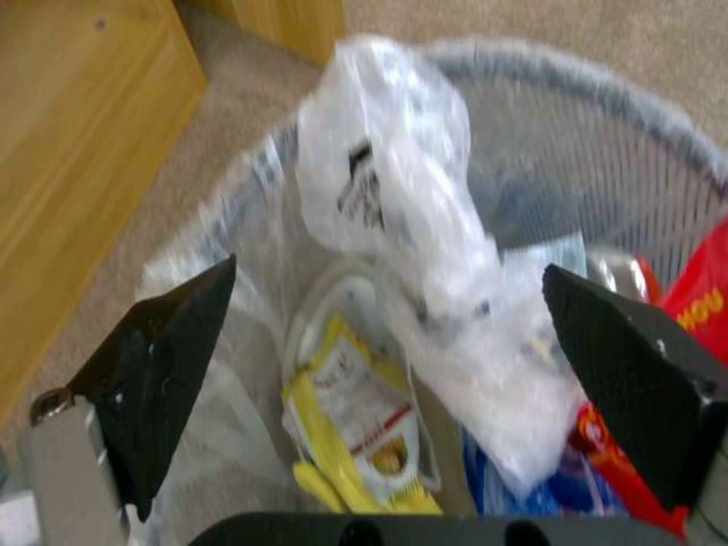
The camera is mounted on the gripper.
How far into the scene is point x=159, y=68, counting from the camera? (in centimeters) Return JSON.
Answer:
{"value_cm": 40.8}
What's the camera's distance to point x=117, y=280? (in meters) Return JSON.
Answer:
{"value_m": 0.406}
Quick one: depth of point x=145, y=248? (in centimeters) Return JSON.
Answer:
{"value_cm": 41.6}
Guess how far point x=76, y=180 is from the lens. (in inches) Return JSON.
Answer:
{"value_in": 14.3}
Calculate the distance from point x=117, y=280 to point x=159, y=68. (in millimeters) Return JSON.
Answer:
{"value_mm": 183}
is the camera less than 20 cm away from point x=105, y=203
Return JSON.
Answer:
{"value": false}
